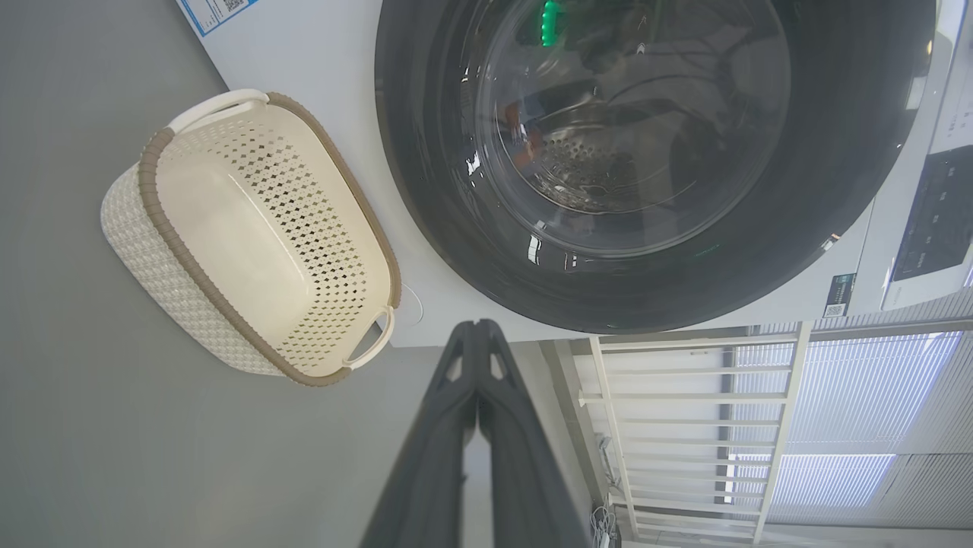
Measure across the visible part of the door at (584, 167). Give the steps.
Physical size ≈ 43.9 cm
Endpoints: (389, 167), (891, 167)
Size in the image = 891 - 389 = 502 px
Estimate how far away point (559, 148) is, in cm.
39.1
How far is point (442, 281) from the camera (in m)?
0.530
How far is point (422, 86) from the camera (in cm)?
35.0
